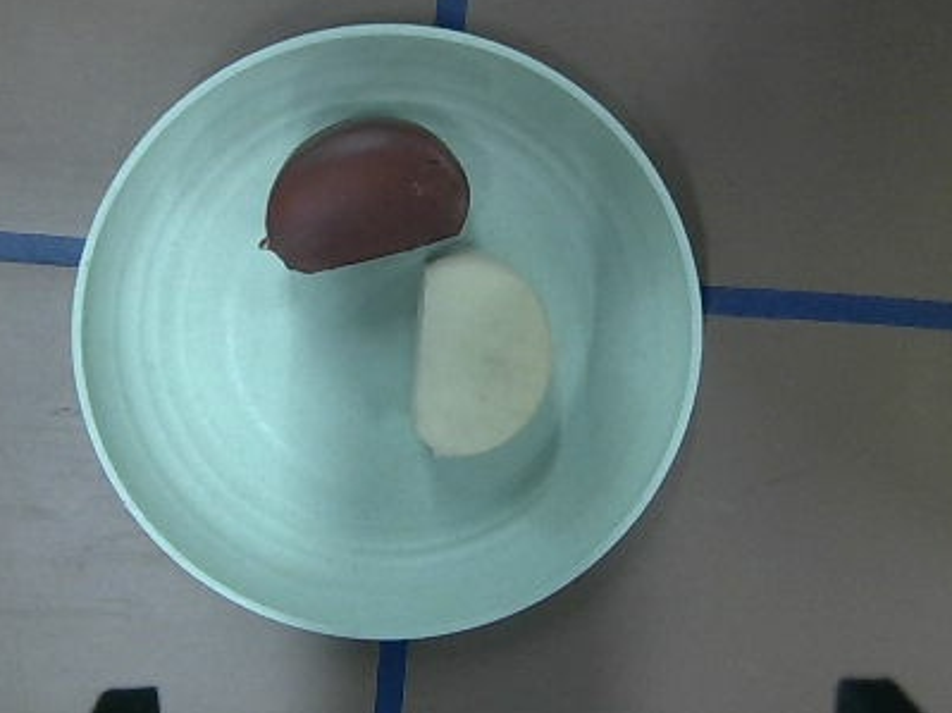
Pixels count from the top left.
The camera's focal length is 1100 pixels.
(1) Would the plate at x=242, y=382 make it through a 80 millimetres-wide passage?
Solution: no
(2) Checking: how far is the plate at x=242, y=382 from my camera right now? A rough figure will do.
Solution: 15 inches
